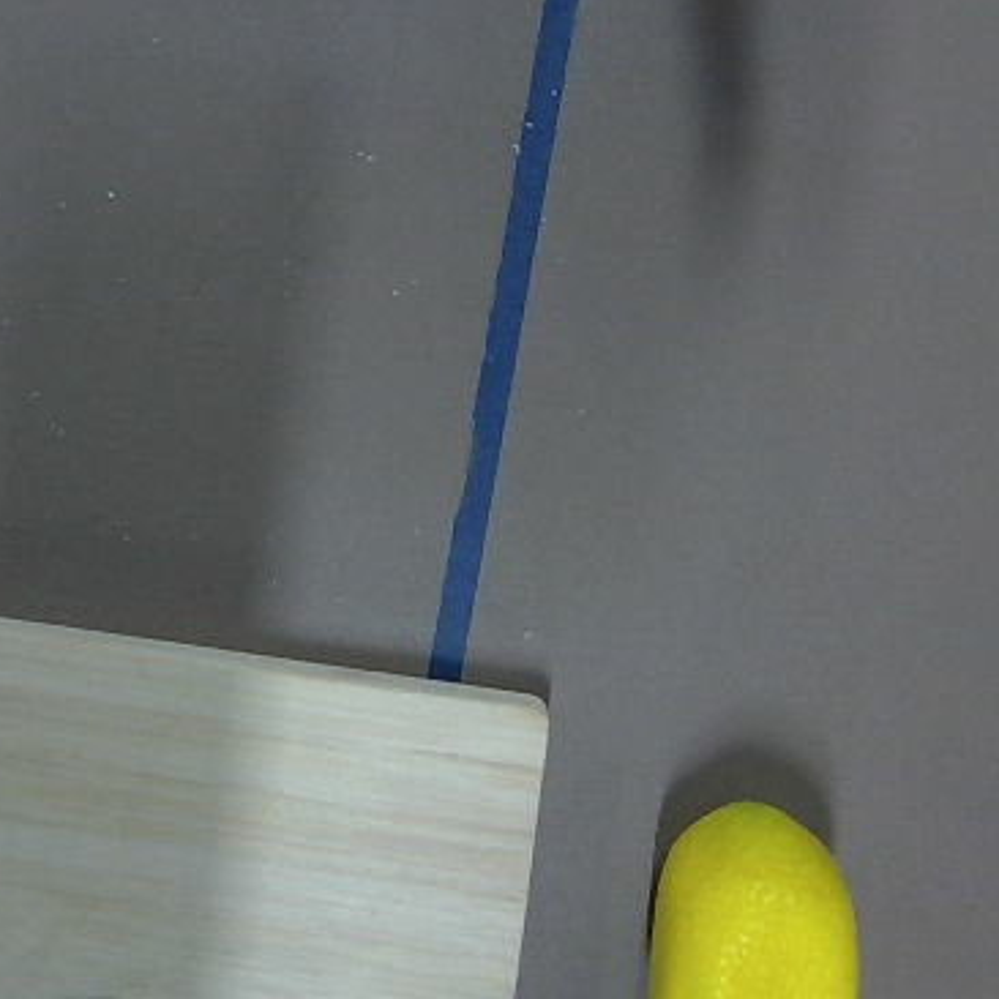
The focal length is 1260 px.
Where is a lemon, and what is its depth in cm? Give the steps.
Location: (754, 910)
Edge pixels: (656, 900), (850, 900)
Apparent span = 850 − 656 = 194 px
Real span ≈ 5.1 cm
Distance = focal length × real span / apparent span = 1260 × 5.1 / 194 = 33.1 cm
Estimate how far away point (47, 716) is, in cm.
36.7
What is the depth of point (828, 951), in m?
0.33
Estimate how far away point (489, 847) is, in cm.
36.2
